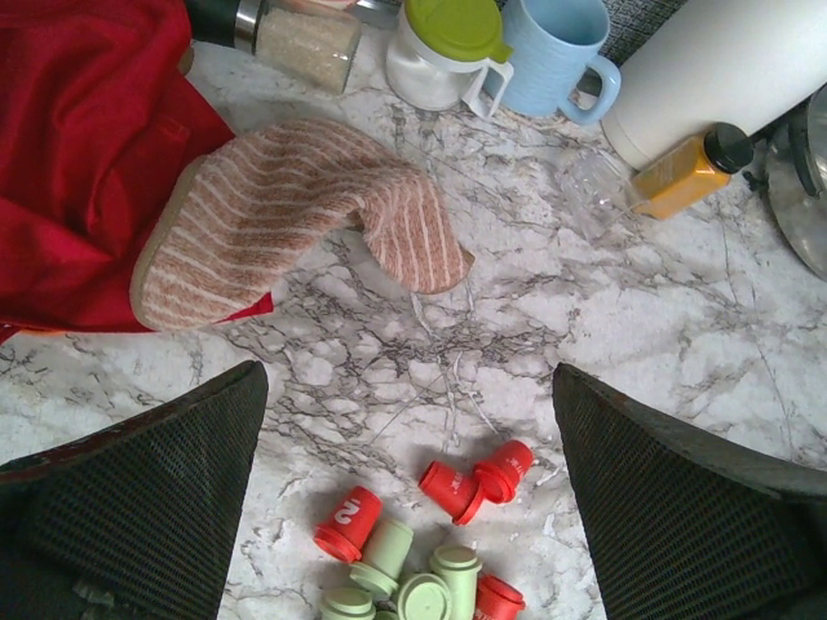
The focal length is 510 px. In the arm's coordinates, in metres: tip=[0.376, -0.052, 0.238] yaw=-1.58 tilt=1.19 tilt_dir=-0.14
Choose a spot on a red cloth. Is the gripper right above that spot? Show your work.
Red cloth: pixel (101, 119)
Going straight down, the gripper lands at: (299, 427)
Gap right in the image ≈ -0.144 m
Gap up in the image ≈ 0.182 m
Image right, in the arm's axes = (cos(yaw), sin(yaw)) = (cos(-1.58), sin(-1.58)) = (-0.009, -1.000)
Image up, in the arm's axes = (-sin(yaw), cos(yaw)) = (1.000, -0.009)
Move = gap right × image right + gap up × image up = -0.144 × (-0.009, -1.000) + 0.182 × (1.000, -0.009) = (0.183, 0.142) m
Goal = tip + move = (0.376, -0.052) + (0.183, 0.142) = (0.559, 0.090) m
Distance to move = √(0.183² + 0.142²) = 0.232 m
Lined up (within 0.02 m)? 0.232 ≥ 0.02, so no
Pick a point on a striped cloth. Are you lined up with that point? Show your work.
Striped cloth: pixel (251, 206)
Going straight down, the gripper lands at: (299, 427)
Gap right in the image ≈ -0.048 m
Gap up in the image ≈ 0.141 m
Image right, in the arm's axes = (cos(yaw), sin(yaw)) = (cos(-1.58), sin(-1.58)) = (-0.009, -1.000)
Image up, in the arm's axes = (-sin(yaw), cos(yaw)) = (1.000, -0.009)
Move = gap right × image right + gap up × image up = -0.048 × (-0.009, -1.000) + 0.141 × (1.000, -0.009) = (0.141, 0.047) m
Goal = tip + move = (0.376, -0.052) + (0.141, 0.047) = (0.517, -0.005) m
Distance to move = √(0.141² + 0.047²) = 0.149 m
Lined up (within 0.02 m)? 0.149 ≥ 0.02, so no
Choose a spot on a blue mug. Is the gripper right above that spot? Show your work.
Blue mug: pixel (549, 26)
Going straight down, the gripper lands at: (299, 427)
Gap right in the image ≈ 0.192 m
Gap up in the image ≈ 0.356 m
Image right, in the arm's axes = (cos(yaw), sin(yaw)) = (cos(-1.58), sin(-1.58)) = (-0.009, -1.000)
Image up, in the arm's axes = (-sin(yaw), cos(yaw)) = (1.000, -0.009)
Move = gap right × image right + gap up × image up = 0.192 × (-0.009, -1.000) + 0.356 × (1.000, -0.009) = (0.354, -0.195) m
Goal = tip + move = (0.376, -0.052) + (0.354, -0.195) = (0.730, -0.247) m
Distance to move = √(0.354² + (-0.195)²) = 0.404 m
Lined up (within 0.02 m)? 0.404 ≥ 0.02, so no
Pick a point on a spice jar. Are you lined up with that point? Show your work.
Spice jar: pixel (699, 167)
Going straight down, the gripper lands at: (299, 427)
Gap right in the image ≈ 0.324 m
Gap up in the image ≈ 0.226 m
Image right, in the arm's axes = (cos(yaw), sin(yaw)) = (cos(-1.58), sin(-1.58)) = (-0.009, -1.000)
Image up, in the arm's axes = (-sin(yaw), cos(yaw)) = (1.000, -0.009)
Move = gap right × image right + gap up × image up = 0.324 × (-0.009, -1.000) + 0.226 × (1.000, -0.009) = (0.223, -0.326) m
Goal = tip + move = (0.376, -0.052) + (0.223, -0.326) = (0.599, -0.378) m
Distance to move = √(0.223² + (-0.326)²) = 0.395 m
Lined up (within 0.02 m)? 0.395 ≥ 0.02, so no
